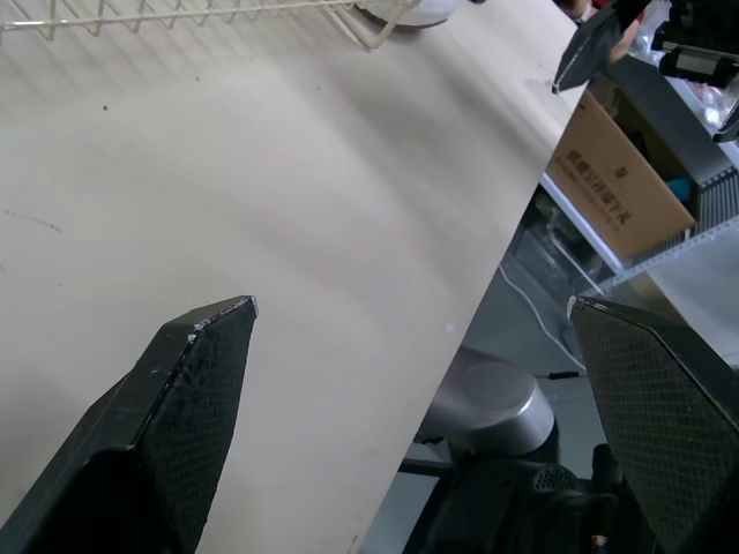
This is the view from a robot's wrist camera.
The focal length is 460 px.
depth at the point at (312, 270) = 0.170 m
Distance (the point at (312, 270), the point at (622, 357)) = 0.113 m
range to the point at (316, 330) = 0.159 m
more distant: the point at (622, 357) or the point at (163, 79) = the point at (163, 79)
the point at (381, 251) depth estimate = 0.198 m
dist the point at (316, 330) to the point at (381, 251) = 0.054 m
